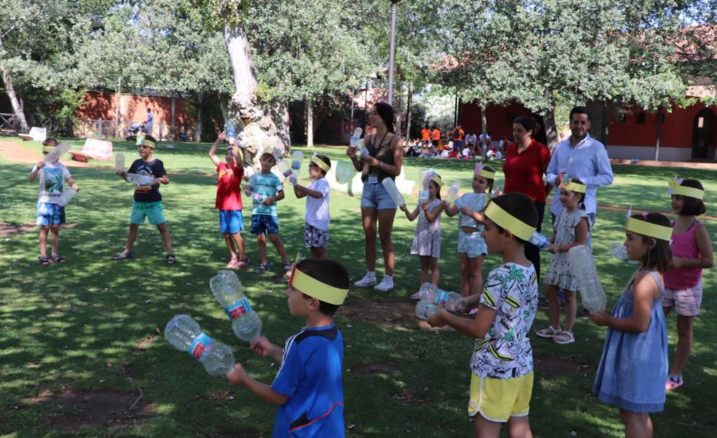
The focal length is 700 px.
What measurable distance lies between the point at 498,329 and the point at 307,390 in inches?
42.8

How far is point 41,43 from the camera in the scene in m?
39.0

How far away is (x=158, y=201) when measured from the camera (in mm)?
8898

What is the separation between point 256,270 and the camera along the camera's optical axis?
865cm

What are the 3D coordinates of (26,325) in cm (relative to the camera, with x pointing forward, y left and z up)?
(622, 296, -95)

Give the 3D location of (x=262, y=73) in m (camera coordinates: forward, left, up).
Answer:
(27.64, 3.80, 5.78)

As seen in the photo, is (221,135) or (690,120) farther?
(690,120)

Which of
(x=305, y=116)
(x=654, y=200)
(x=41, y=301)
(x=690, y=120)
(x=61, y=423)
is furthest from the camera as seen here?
(x=305, y=116)

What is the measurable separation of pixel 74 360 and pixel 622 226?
36.0 feet

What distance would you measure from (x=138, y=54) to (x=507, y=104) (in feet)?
53.5

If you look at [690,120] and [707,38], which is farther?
[690,120]

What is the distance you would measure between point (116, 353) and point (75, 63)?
37.1 meters

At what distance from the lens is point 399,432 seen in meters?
4.43

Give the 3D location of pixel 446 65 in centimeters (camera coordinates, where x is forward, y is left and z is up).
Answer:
(3052, -385, 674)

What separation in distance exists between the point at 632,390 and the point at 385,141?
439cm

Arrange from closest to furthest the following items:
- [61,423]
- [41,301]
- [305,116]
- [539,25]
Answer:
[61,423] < [41,301] < [539,25] < [305,116]

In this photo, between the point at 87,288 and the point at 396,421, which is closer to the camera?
the point at 396,421

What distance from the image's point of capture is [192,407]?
466cm

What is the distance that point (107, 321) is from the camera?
21.1ft

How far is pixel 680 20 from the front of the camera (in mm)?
27047

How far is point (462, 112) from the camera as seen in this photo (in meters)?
44.4

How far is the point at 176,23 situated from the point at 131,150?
5776 mm

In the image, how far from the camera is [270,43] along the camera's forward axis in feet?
93.0
